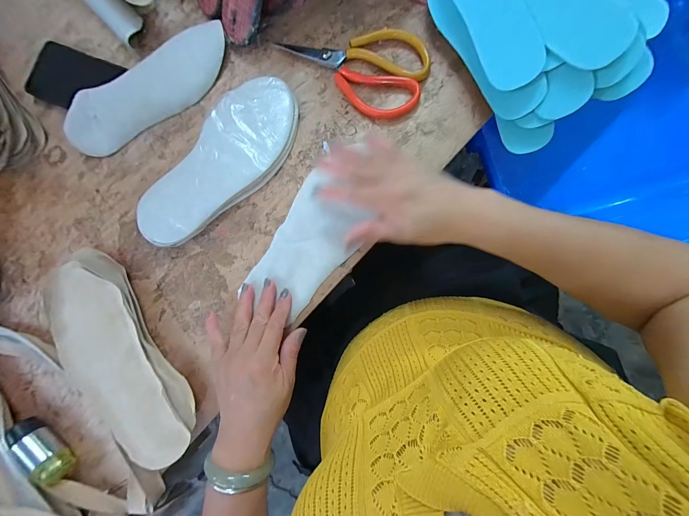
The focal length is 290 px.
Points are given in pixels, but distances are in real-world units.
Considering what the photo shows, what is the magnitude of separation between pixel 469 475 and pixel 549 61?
36.0 centimetres

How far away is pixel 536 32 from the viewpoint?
0.278 meters

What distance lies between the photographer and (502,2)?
290 millimetres

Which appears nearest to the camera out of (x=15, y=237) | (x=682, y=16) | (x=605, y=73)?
(x=605, y=73)

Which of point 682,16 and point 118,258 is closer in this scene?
point 118,258

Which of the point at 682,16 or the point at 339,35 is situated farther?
the point at 682,16

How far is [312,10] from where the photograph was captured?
14.75 inches

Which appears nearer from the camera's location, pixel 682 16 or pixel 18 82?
pixel 18 82

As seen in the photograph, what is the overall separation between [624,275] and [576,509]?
0.675 ft

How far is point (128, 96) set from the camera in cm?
37.8

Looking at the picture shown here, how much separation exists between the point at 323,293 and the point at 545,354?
0.217m

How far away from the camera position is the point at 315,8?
14.75 inches

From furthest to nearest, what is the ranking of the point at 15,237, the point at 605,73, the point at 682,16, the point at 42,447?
the point at 682,16, the point at 15,237, the point at 42,447, the point at 605,73

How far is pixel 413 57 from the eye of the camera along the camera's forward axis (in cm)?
35.1

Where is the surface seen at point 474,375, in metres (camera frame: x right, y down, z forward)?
(0.087, 0.078, 0.193)

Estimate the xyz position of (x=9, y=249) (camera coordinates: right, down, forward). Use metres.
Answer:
(-0.449, -0.012, 0.387)

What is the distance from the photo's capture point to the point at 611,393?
16.0 cm

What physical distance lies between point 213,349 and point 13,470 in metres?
0.258

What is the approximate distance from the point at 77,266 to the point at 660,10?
0.718m

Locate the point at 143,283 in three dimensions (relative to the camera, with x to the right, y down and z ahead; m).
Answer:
(-0.250, 0.032, 0.360)

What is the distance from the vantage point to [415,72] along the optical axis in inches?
13.72

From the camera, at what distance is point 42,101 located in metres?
0.404

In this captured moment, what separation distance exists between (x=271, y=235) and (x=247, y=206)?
0.157 ft
